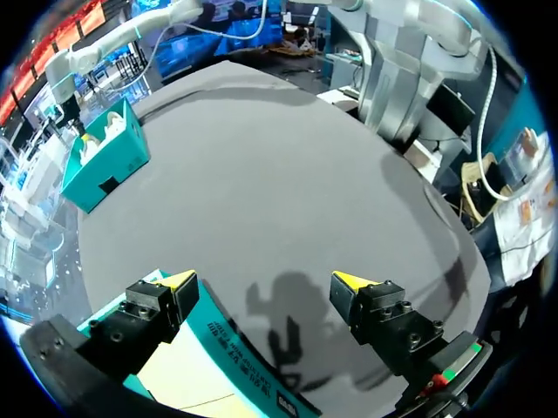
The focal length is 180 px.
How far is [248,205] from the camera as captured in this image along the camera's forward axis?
0.378 meters

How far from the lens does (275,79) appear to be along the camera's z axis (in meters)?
0.652

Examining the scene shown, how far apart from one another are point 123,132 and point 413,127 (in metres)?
1.151

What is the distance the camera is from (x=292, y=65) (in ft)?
7.980

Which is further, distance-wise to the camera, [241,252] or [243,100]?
[243,100]

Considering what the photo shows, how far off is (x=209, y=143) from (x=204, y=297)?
0.391 m

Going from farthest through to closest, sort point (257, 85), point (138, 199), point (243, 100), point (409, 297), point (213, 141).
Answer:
1. point (257, 85)
2. point (243, 100)
3. point (213, 141)
4. point (138, 199)
5. point (409, 297)

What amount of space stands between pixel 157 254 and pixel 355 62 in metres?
1.531

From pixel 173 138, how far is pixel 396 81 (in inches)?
33.46

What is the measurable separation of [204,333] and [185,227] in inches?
9.43

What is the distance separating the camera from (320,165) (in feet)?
1.382

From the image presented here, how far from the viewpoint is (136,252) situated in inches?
12.99

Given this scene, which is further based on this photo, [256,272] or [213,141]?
[213,141]

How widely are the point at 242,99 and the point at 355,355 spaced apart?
2.575 ft

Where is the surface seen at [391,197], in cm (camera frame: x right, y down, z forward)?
(29.0, -2.5, 37.7)

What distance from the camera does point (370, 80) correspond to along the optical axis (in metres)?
0.619

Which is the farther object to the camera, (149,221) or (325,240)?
(149,221)

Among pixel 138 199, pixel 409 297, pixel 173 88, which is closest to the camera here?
pixel 409 297

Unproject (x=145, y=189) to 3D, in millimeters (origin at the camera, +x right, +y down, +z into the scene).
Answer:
(-338, -49, 409)

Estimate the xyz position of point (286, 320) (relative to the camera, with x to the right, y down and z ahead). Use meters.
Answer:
(0.025, 0.194, 0.274)

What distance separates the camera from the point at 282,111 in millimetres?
527

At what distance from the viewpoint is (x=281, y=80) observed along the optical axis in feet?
2.118

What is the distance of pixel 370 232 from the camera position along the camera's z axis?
0.341 metres
